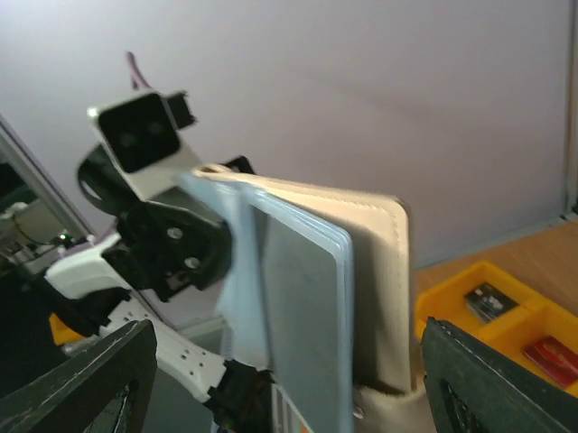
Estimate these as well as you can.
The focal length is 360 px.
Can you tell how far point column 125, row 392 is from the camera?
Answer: 8.1 centimetres
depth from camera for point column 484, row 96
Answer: 66.3 centimetres
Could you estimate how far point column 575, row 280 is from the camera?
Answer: 62.7 centimetres
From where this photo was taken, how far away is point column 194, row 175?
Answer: 17.0 centimetres
